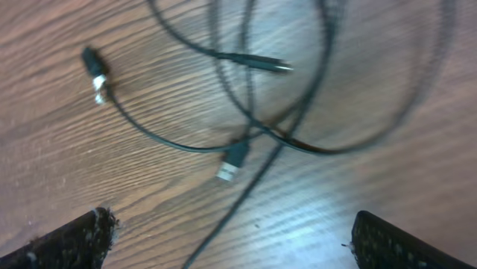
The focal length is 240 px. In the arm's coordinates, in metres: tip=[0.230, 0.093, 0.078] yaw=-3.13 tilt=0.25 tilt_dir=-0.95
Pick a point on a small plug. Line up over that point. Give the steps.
Small plug: at (232, 163)
Going straight down, the gripper lands at: (254, 152)
Gap right in the picture ≈ -0.015 m
Gap up in the picture ≈ -0.006 m
Picture right, in the arm's axes = (cos(yaw), sin(yaw)) = (cos(-3.13), sin(-3.13)) = (-1.000, -0.012)
Picture up, in the arm's axes = (-sin(yaw), cos(yaw)) = (0.012, -1.000)
Move = gap right × picture right + gap up × picture up = -0.015 × (-1.000, -0.012) + (-0.006) × (0.012, -1.000) = (0.015, 0.006) m
Goal = tip + move = (0.230, 0.093) + (0.015, 0.006) = (0.245, 0.099) m
Length of the move = √(0.015² + 0.006²) = 0.016 m
Lined up to begin with (within 0.02 m)? 0.016 < 0.02, so yes
